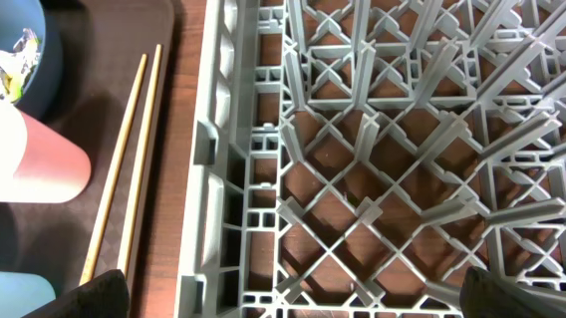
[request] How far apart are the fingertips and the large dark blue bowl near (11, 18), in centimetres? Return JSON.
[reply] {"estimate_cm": 43.6}
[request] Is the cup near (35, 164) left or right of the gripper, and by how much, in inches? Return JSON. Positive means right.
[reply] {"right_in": -7.7}
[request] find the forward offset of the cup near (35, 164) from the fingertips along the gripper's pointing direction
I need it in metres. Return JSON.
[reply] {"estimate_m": 0.149}
